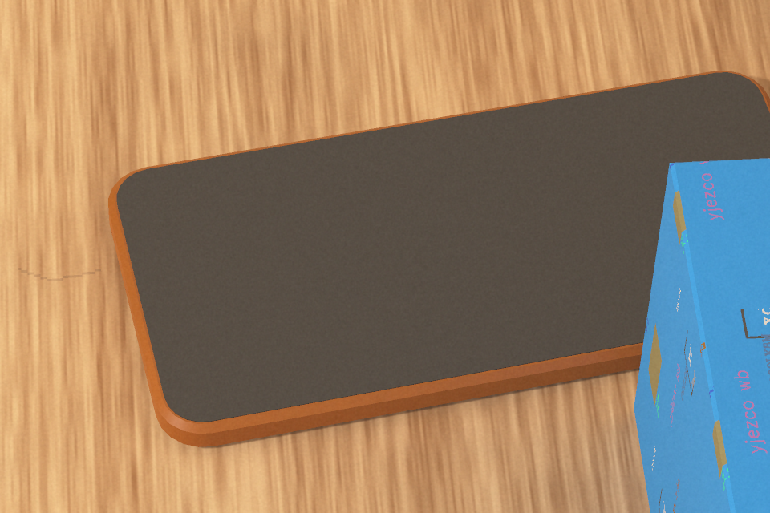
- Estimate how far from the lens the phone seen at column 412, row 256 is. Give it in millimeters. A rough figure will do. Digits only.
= 727
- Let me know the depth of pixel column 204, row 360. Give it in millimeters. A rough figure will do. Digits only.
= 708
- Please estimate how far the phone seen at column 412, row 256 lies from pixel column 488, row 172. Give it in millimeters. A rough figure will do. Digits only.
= 30
